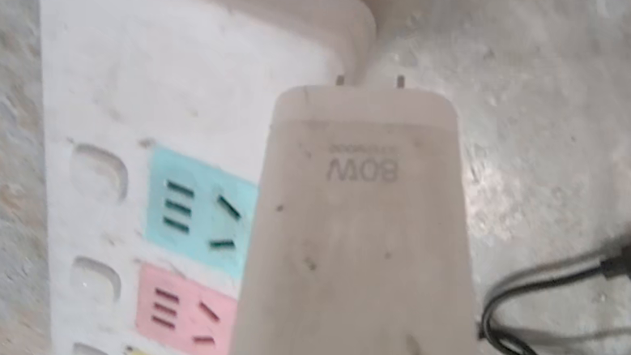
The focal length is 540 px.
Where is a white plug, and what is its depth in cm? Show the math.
Location: (351, 328)
Edges: (232, 334), (476, 334)
Apparent span = 476 - 232 = 244 px
Actual span ≈ 3.3 cm
Distance = focal length * actual span / apparent span = 540 * 3.3 / 244 = 7.3 cm
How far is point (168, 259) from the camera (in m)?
0.167
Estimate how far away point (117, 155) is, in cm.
15.2
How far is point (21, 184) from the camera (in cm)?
21.2
